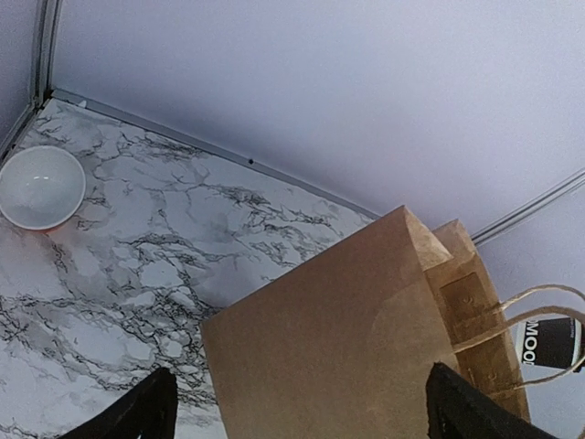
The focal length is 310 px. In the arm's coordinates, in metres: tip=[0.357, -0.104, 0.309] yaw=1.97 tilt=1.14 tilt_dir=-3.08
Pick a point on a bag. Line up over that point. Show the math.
Bag: at (325, 354)
Spot straight below the gripper: (149, 392)
Offset right in the picture ~ 0.082 m
Offset up in the picture ~ 0.033 m
Picture right, in the arm's axes = (cos(yaw), sin(yaw)) = (cos(1.97), sin(1.97)) = (-0.389, 0.921)
Picture up, in the arm's axes = (-sin(yaw), cos(yaw)) = (-0.921, -0.389)
Move = offset right * picture right + offset up * picture up = 0.082 * (-0.389, 0.921) + 0.033 * (-0.921, -0.389) = (-0.062, 0.063) m
Target = tip + move = (0.357, -0.104) + (-0.062, 0.063) = (0.295, -0.041) m
Length of the move = sqrt((-0.062)**2 + 0.063**2) = 0.088 m
Lined up already (within 0.02 m)? 0.088 >= 0.02, so no
